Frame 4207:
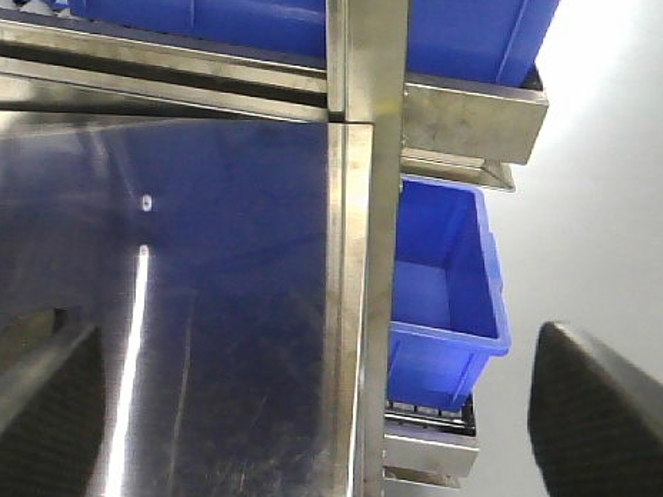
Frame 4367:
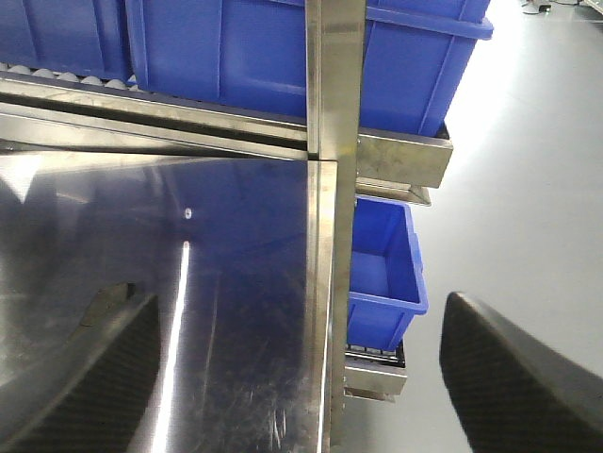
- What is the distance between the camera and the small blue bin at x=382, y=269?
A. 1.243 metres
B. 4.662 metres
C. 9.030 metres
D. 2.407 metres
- A. 1.243 metres
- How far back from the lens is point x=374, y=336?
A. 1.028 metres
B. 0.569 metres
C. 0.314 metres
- A. 1.028 metres
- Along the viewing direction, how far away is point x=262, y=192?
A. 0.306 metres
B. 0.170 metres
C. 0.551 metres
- C. 0.551 metres
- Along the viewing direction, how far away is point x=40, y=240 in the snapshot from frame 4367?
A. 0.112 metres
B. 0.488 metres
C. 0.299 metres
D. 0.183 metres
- B. 0.488 metres
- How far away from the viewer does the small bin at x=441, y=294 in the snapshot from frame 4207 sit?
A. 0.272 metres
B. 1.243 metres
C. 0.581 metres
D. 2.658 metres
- B. 1.243 metres
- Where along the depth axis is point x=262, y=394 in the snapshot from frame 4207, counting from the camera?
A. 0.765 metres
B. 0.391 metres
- B. 0.391 metres
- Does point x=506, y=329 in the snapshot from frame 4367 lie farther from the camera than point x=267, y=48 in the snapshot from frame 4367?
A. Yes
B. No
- B. No
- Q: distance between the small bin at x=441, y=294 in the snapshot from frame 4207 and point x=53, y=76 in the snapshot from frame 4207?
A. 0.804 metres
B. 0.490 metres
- A. 0.804 metres
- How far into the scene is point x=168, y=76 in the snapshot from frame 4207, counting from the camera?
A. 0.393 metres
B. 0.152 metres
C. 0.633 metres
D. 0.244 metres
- C. 0.633 metres
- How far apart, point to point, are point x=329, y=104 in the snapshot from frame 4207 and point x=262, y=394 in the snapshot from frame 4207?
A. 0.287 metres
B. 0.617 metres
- A. 0.287 metres
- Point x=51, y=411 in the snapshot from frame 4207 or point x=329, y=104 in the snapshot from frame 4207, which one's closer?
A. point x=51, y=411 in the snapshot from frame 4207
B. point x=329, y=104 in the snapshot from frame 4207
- A. point x=51, y=411 in the snapshot from frame 4207
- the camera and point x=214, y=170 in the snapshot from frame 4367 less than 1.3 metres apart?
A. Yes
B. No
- A. Yes
